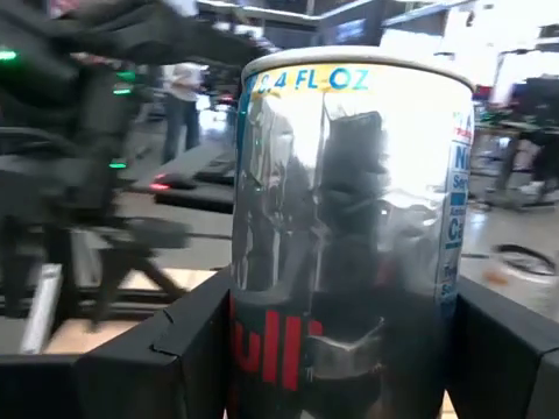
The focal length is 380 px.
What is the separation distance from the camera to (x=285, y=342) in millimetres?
69

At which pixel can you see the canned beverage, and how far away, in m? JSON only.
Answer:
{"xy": [345, 221], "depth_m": 0.066}

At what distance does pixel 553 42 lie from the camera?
14.035 feet

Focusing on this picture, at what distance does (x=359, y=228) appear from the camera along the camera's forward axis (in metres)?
0.066

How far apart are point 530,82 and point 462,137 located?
5.483 meters

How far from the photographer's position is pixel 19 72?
0.850ft

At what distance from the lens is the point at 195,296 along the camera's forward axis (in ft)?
0.266

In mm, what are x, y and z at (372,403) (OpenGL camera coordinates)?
(17, -35, -67)

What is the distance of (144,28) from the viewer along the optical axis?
297mm

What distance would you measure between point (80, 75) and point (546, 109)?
536.7cm

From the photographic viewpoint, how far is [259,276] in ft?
0.237

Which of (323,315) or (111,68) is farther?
(111,68)

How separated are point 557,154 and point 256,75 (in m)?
5.649

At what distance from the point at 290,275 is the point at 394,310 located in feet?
0.065

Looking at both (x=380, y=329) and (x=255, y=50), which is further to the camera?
(x=255, y=50)

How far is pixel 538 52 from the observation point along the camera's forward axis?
4.404 metres

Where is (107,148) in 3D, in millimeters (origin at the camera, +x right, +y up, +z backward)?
(-131, 47, -295)

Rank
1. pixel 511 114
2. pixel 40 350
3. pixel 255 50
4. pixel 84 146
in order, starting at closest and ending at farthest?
pixel 84 146
pixel 255 50
pixel 40 350
pixel 511 114
